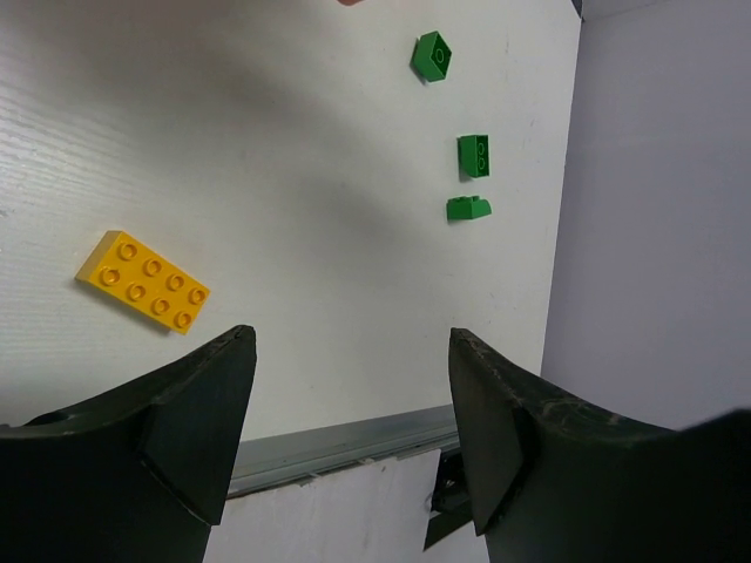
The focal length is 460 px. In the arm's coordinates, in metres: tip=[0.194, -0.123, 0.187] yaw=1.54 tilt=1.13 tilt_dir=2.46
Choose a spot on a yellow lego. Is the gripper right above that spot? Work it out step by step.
Yellow lego: pixel (121, 266)
Where the gripper would land: (127, 302)
Offset right in the image ≈ -0.003 m
Offset up in the image ≈ 0.020 m
Image right, in the arm's axes = (cos(yaw), sin(yaw)) = (cos(1.54), sin(1.54)) = (0.031, 1.000)
Image up, in the arm's axes = (-sin(yaw), cos(yaw)) = (-1.000, 0.031)
Move = offset right × image right + offset up × image up = -0.003 × (0.031, 1.000) + 0.020 × (-1.000, 0.031) = (-0.020, -0.002) m
Goal = tip + move = (0.194, -0.123) + (-0.020, -0.002) = (0.174, -0.125) m
Length of the move = √((-0.020)² + (-0.002)²) = 0.02010 m
Lined up (within 0.02 m)? 0.02010 ≥ 0.02, so no
